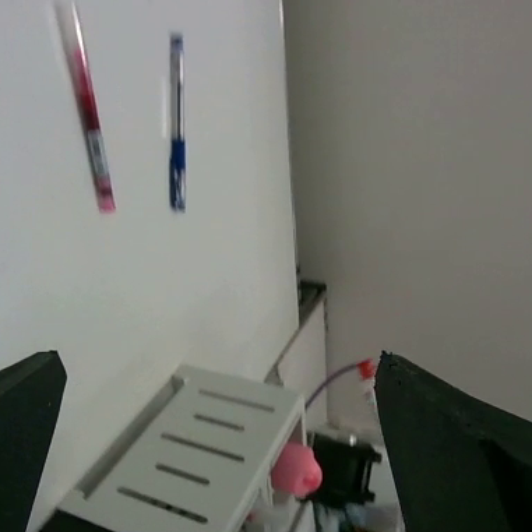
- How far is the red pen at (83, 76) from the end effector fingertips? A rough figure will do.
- 30 centimetres
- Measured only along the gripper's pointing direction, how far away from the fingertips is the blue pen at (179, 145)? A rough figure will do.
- 33 centimetres
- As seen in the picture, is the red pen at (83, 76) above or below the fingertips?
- above
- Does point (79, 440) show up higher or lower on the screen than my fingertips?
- lower
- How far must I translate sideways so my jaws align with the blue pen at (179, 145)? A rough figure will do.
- 4 centimetres to the left
